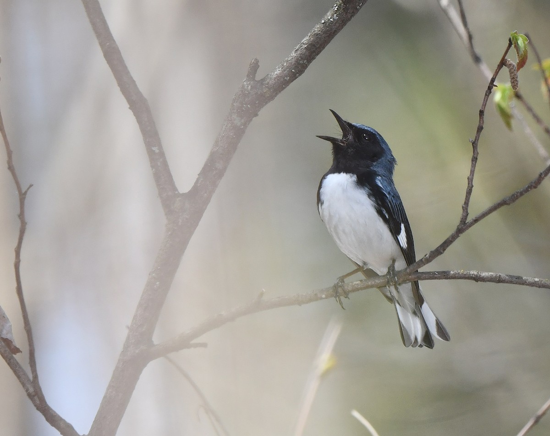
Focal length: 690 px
The depth of the bird is 30.5 cm.
